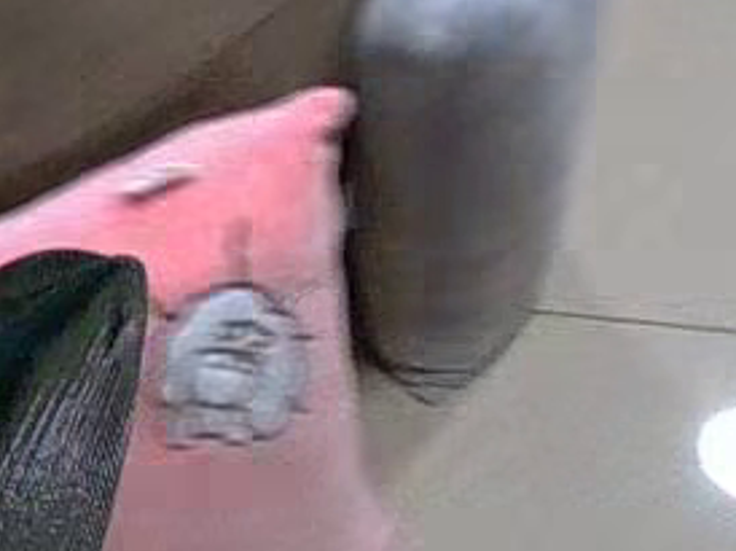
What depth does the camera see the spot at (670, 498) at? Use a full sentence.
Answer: The camera is separated from the spot at (670, 498) by 75.6 centimeters.
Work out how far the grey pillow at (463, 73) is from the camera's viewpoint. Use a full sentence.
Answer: The z-distance from the camera to the grey pillow at (463, 73) is 50.3 centimeters.
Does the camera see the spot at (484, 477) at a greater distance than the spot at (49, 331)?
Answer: Yes
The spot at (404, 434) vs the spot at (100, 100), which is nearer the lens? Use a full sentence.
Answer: Between the spot at (404, 434) and the spot at (100, 100), the one closer to the camera is the spot at (100, 100).
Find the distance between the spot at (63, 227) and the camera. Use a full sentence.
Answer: In this image, the depth of the spot at (63, 227) is roughly 41.5 centimeters.
